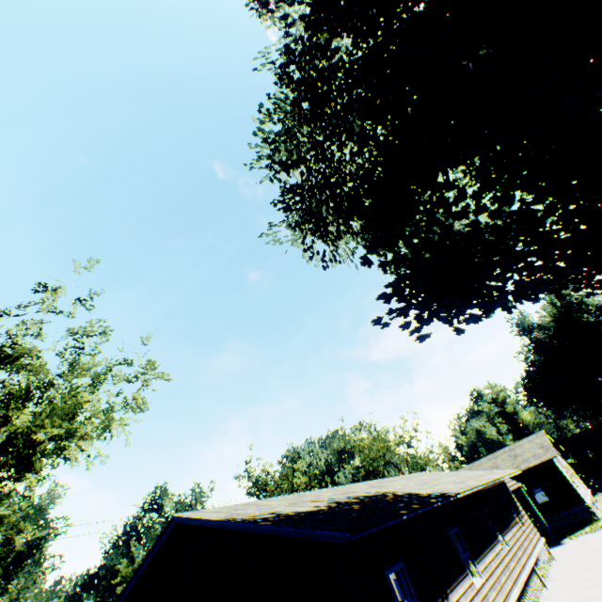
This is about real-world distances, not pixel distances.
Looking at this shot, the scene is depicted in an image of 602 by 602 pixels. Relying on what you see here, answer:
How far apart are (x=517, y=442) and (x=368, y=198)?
104 ft

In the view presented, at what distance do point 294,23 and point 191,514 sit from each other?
17004mm

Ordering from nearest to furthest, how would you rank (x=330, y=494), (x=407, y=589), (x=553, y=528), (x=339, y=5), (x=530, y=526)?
(x=407, y=589), (x=339, y=5), (x=330, y=494), (x=530, y=526), (x=553, y=528)

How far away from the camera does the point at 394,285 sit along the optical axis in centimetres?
1302

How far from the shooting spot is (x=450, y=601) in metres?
8.76

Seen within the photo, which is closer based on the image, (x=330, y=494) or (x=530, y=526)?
(x=330, y=494)

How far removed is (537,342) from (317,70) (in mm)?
81866

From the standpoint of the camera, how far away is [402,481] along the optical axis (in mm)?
16984

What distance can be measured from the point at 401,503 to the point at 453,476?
11611mm

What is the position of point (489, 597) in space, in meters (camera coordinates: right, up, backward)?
(6.47, -10.18, -10.32)

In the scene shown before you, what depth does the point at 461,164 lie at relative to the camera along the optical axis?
8.61m

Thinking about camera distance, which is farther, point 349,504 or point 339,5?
point 339,5

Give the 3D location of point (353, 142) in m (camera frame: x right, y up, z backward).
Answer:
(2.61, 7.92, -15.05)

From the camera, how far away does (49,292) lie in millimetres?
12086

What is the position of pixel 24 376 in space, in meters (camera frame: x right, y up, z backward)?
(-13.55, -3.72, -14.77)

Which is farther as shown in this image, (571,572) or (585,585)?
(571,572)

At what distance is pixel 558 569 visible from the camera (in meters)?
16.1

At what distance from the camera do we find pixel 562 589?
532 inches

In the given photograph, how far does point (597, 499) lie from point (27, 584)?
3458 inches

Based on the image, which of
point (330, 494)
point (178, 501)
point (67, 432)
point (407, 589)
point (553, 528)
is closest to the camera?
point (407, 589)

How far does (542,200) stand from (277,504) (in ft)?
41.2

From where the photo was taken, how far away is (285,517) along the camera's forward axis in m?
7.97

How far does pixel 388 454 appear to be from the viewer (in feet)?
229
